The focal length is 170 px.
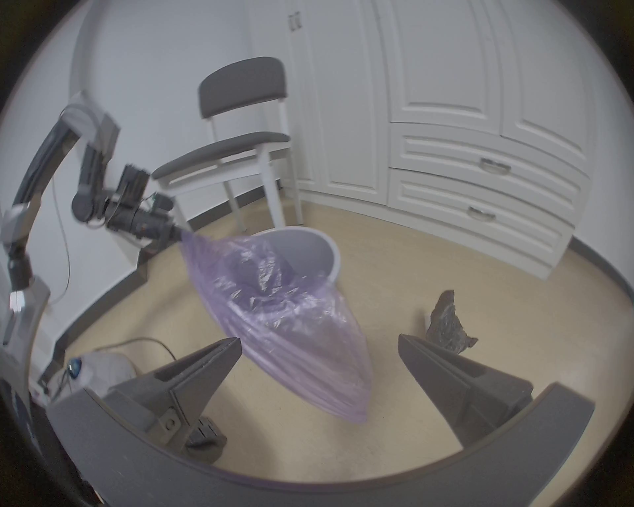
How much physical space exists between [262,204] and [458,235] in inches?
47.94

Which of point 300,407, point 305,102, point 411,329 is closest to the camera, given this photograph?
point 300,407

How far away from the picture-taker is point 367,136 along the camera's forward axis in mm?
622

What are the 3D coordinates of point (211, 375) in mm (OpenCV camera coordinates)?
(-47, 53, 58)

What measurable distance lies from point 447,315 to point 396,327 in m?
0.17

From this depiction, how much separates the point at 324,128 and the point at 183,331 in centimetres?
102.7

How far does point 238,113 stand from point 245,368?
1.30 metres

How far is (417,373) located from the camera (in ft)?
0.22

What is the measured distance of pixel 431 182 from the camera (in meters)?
0.56

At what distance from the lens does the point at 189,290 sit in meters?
0.58

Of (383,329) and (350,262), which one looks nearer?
(383,329)

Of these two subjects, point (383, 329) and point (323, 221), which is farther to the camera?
point (323, 221)

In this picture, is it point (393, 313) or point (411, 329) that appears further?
point (393, 313)

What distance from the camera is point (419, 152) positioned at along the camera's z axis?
520 millimetres

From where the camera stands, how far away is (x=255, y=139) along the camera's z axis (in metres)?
0.32

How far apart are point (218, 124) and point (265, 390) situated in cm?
128.5

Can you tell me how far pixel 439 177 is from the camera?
20.65 inches

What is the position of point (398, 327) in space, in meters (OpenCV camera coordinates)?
(0.210, 0.188, 0.398)

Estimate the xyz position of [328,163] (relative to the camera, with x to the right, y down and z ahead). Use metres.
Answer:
(0.057, -0.486, 0.840)

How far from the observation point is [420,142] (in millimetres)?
495

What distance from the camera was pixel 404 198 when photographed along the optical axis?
0.68 meters

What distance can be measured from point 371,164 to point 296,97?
553mm

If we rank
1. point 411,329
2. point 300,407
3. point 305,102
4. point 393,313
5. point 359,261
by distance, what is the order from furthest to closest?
point 305,102 → point 359,261 → point 393,313 → point 411,329 → point 300,407
